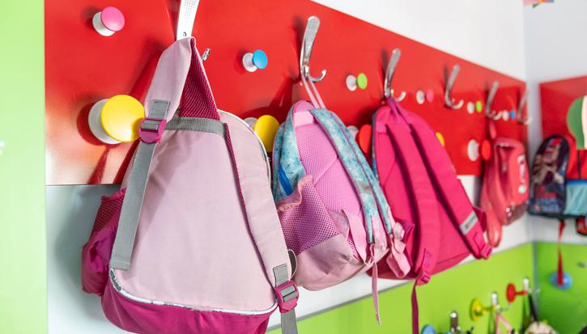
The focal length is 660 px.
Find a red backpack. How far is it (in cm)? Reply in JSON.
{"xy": [504, 184], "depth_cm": 193.8}
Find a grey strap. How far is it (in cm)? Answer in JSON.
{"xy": [136, 192], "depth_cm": 94.8}
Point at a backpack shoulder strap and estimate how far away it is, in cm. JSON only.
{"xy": [159, 111], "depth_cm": 98.6}
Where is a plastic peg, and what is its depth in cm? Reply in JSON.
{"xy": [116, 119], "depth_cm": 99.1}
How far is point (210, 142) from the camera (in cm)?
99.9
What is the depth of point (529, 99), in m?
2.27
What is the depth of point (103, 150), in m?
1.05
